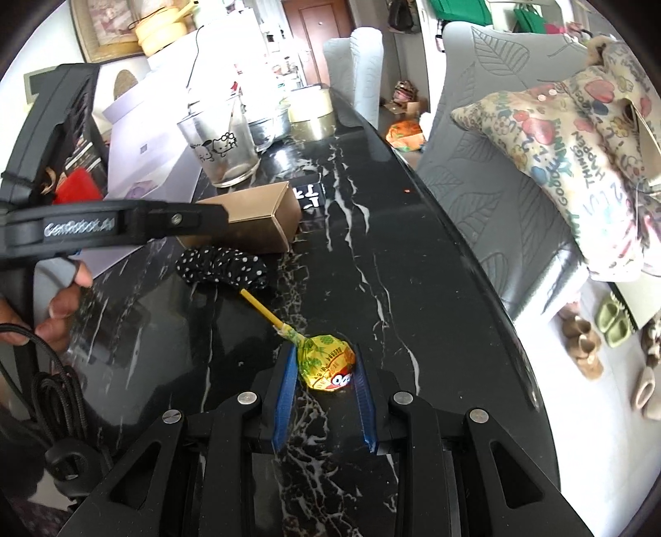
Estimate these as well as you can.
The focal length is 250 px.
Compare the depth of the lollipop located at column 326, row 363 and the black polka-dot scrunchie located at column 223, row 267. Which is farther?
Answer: That's the black polka-dot scrunchie.
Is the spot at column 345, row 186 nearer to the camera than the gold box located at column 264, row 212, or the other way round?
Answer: That's the gold box located at column 264, row 212.
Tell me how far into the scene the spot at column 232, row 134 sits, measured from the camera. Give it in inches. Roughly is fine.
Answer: Roughly 10 in from the viewpoint.
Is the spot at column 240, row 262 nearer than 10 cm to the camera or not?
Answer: No.
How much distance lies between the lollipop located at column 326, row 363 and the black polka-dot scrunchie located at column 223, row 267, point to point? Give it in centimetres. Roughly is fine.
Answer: Around 10 cm, point to point.
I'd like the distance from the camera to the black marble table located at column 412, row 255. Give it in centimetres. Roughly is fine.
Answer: Estimated at 16 cm.
